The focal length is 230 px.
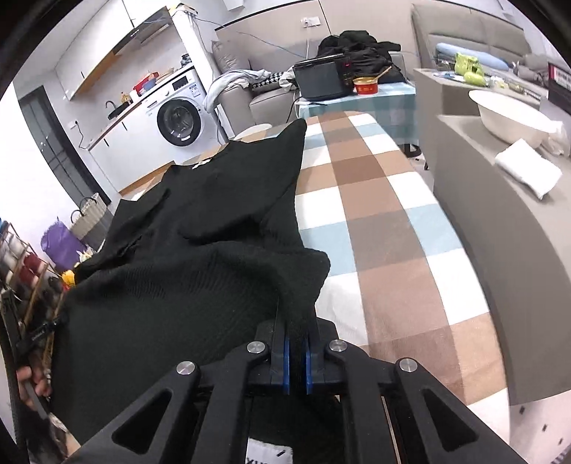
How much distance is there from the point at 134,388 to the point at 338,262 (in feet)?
0.850

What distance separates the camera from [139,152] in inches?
96.75

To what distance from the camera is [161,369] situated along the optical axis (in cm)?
17.0

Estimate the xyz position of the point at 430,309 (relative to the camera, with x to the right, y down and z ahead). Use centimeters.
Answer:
(11.6, 6.1, 14.6)

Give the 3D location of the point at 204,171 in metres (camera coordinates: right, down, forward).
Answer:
(-0.182, -0.137, 0.472)

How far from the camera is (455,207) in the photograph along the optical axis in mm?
269

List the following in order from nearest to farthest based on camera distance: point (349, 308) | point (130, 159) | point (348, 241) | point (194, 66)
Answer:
point (349, 308) < point (348, 241) < point (194, 66) < point (130, 159)

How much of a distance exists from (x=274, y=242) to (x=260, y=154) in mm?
236

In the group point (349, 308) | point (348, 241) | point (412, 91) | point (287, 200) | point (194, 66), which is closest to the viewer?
point (349, 308)

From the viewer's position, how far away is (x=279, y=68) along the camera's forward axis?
2240 millimetres

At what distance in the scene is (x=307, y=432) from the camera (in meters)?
0.108

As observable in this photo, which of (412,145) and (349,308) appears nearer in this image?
(349,308)

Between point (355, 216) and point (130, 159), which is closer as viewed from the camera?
point (355, 216)

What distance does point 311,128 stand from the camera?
48.3 cm

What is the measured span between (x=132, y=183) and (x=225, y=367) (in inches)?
143.32

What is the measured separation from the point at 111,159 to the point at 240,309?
3.630 m

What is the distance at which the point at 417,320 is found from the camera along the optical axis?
0.477 feet

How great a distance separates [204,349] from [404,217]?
0.790 ft

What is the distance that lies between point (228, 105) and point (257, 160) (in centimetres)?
177.5

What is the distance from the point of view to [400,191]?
249 mm

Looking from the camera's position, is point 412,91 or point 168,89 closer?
point 412,91

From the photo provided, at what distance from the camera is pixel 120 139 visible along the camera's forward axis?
90.54 inches

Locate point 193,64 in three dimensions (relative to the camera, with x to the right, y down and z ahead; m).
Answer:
(-0.945, -1.719, 1.698)
